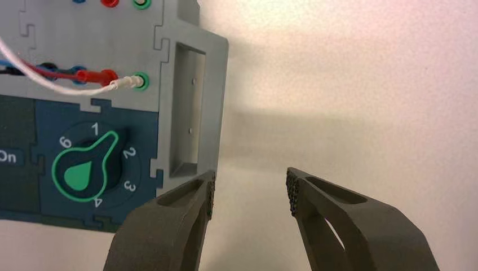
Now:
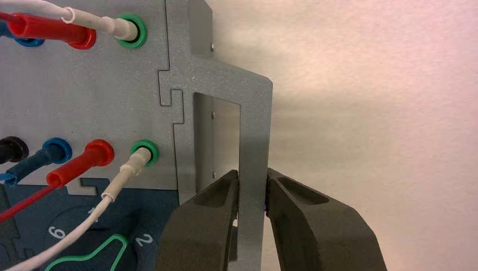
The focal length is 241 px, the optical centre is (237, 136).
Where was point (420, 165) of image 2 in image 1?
[389, 140]
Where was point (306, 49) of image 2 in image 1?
[305, 42]
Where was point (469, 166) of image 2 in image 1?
[426, 144]
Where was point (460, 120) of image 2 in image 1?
[418, 105]
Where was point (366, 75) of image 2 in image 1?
[348, 64]
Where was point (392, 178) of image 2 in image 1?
[367, 150]
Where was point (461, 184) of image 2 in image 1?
[421, 159]
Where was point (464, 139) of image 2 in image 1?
[421, 120]
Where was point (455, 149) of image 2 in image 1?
[415, 128]
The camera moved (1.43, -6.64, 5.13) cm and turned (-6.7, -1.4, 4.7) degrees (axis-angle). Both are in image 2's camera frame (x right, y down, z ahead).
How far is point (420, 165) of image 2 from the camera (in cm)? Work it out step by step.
In image 1: (389, 140)
Lens distortion: small
Corrected for the turn = (389, 140) rotated by (6.7, 1.4, -4.7) degrees = (397, 99)
Parallax in y = 99 - 165 = -66 px
Pixels from centre = 99 - 136 = -37 px
Depth = (focal length × move down - pixels from centre × move ahead) / parallax = (241 × (-6.64) - (-37) × 5.13) / (-66) = (-1600.24 - (-189.81)) / (-66) = -1410.43 / (-66) = 21.4 cm
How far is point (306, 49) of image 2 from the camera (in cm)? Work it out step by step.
In image 1: (305, 42)
Lens distortion: small
Corrected for the turn = (305, 42) rotated by (6.7, 1.4, -4.7) degrees = (306, 1)
Parallax in y = 1 - 49 = -48 px
Pixels from centre = 1 - 136 = -135 px
Depth = (focal length × move down - pixels from centre × move ahead) / parallax = (241 × (-6.64) - (-135) × 5.13) / (-48) = (-1600.24 - (-692.55)) / (-48) = -907.69 / (-48) = 18.9 cm
